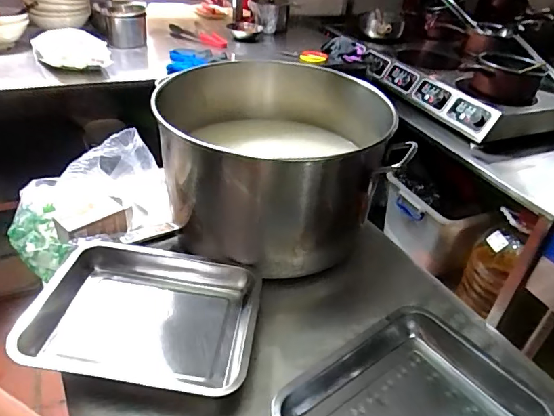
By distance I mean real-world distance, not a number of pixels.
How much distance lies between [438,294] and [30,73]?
1.38 meters

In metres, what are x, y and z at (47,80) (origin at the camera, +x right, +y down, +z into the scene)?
(-0.716, -0.397, 1.401)

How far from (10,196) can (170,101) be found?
0.88 meters

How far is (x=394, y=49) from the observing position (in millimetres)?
2223

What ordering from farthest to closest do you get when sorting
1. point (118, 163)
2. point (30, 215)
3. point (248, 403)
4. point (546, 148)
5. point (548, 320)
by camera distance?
point (546, 148) > point (548, 320) > point (118, 163) > point (30, 215) > point (248, 403)

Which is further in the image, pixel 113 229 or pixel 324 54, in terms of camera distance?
pixel 324 54

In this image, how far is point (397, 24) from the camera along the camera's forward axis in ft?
7.02

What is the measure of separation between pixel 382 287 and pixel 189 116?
0.55 metres

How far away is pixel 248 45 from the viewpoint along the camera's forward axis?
195.8 cm

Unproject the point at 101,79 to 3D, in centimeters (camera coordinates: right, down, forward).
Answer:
(-56.1, -41.0, 143.2)

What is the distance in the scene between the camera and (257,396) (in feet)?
1.84

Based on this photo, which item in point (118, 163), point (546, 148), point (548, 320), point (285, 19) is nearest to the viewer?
point (118, 163)

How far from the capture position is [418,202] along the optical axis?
180.6cm

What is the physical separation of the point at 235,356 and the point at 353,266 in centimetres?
27.5

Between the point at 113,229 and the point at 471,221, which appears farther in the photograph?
the point at 471,221

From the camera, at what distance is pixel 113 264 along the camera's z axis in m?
0.71

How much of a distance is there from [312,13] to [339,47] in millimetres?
715

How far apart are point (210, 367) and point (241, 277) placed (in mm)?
158

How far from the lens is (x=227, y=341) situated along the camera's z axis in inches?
24.97

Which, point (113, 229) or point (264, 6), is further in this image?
point (264, 6)

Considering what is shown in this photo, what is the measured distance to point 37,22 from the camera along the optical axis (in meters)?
1.72

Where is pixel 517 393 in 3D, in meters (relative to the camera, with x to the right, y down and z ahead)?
(0.310, 0.240, 0.578)

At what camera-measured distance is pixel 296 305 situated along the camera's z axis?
70.5 cm
